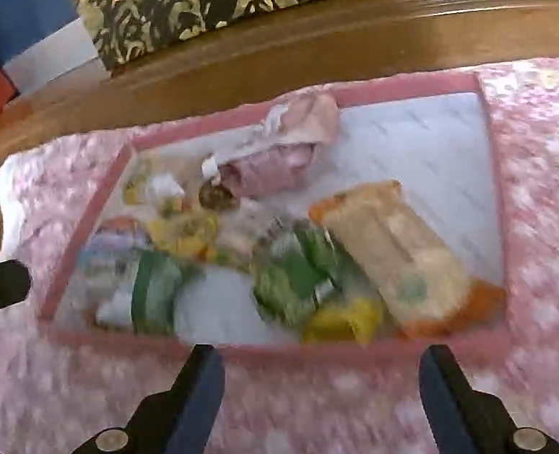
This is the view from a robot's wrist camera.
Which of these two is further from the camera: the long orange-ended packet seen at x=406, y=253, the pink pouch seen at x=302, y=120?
the pink pouch
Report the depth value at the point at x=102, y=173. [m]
around 0.384 m
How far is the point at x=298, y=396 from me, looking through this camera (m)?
around 0.192 m
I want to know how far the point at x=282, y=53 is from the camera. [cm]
around 29.4 cm
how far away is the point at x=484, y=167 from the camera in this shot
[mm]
around 230 mm
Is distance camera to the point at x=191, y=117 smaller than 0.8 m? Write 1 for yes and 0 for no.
1
